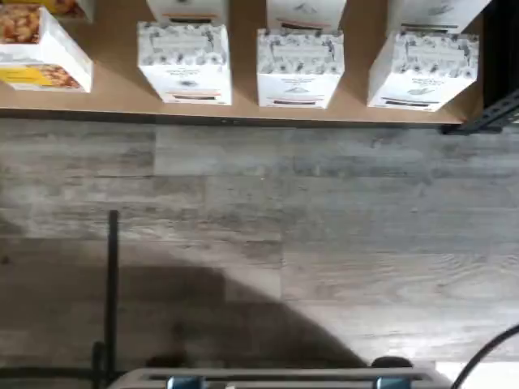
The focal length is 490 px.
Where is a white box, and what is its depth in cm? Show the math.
Position in the image: (300, 62)
Edge pixels: (257, 68), (344, 69)
Apparent span = √((344 − 257)² + (69 − 68)²) = 87 px
True span ≈ 12.2 cm
Depth = focal length × true span / apparent span = 490 × 12.2 / 87 = 68.7 cm
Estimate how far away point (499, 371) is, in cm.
89.4
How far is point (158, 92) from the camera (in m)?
0.81
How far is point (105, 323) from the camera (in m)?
0.90
